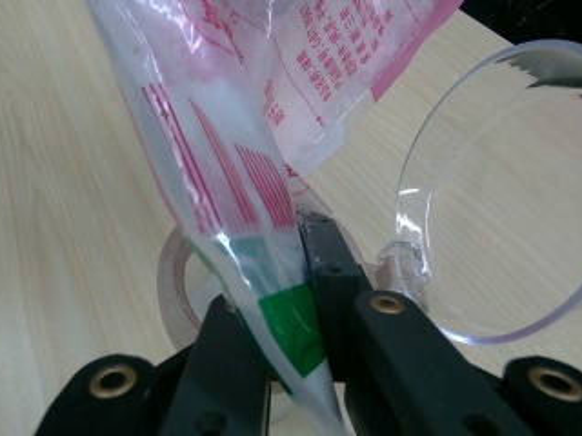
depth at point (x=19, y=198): 25 centimeters
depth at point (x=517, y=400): 6 centimeters
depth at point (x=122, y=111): 32 centimeters
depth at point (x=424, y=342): 7 centimeters
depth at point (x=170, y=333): 13 centimeters
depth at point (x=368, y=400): 7 centimeters
